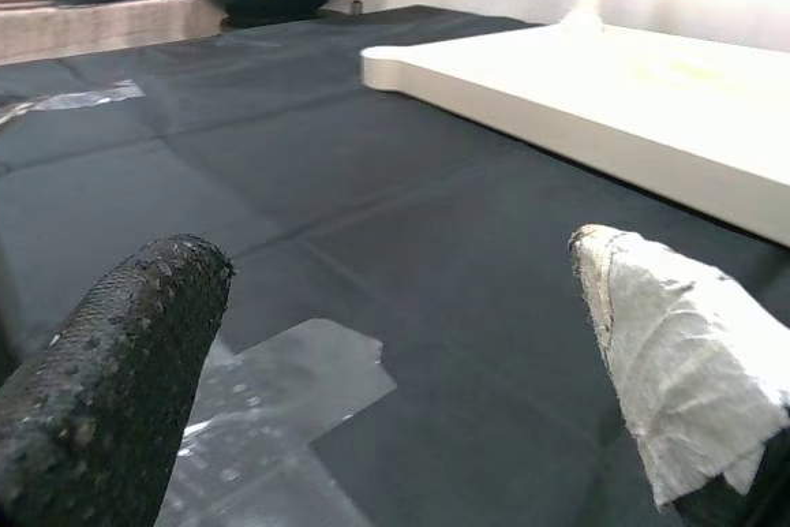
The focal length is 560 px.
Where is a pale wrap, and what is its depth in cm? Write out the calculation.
Location: (674, 351)
Opposite edges: (666, 246), (740, 493)
Apparent span = sqrt((740 - 666)^2 + (493 - 246)^2) = 258 px
Real span: about 3.2 cm
Depth = focal length * real span / apparent span = 560 * 3.2 / 258 = 6.9 cm
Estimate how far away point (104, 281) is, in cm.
7.7
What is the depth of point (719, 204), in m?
0.333
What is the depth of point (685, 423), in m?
0.069
